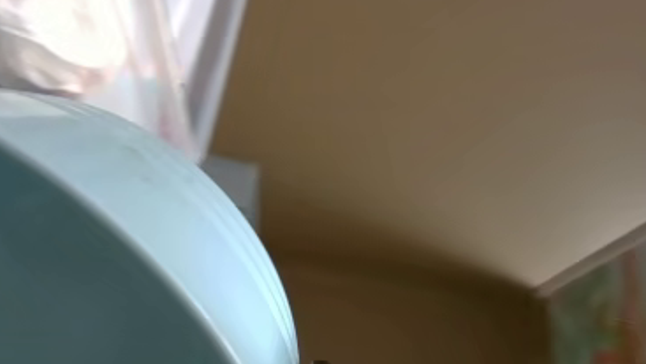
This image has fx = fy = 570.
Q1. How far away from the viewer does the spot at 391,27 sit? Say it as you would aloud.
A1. six hundred forty-three millimetres

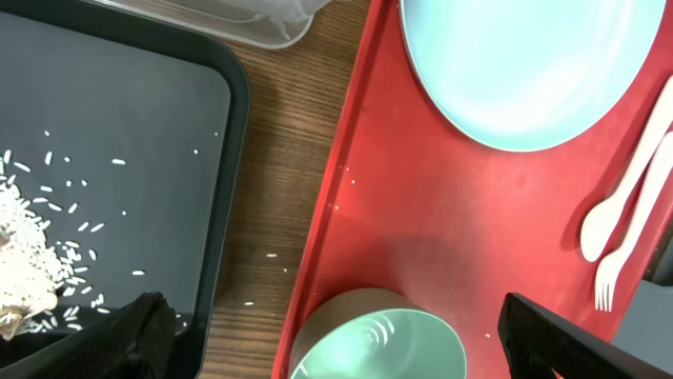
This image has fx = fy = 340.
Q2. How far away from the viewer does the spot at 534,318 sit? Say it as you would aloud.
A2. seventy-nine millimetres

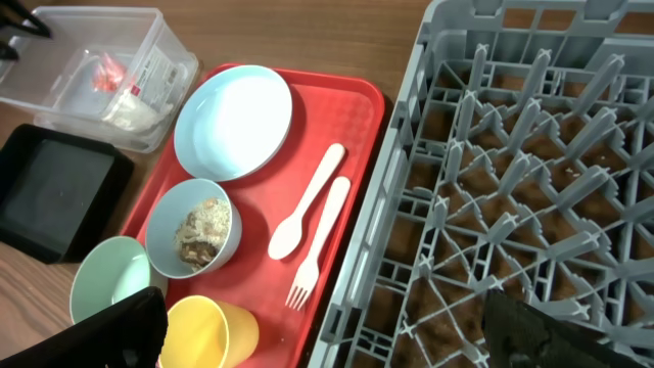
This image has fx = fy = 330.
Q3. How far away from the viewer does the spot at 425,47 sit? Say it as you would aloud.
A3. three hundred forty-three millimetres

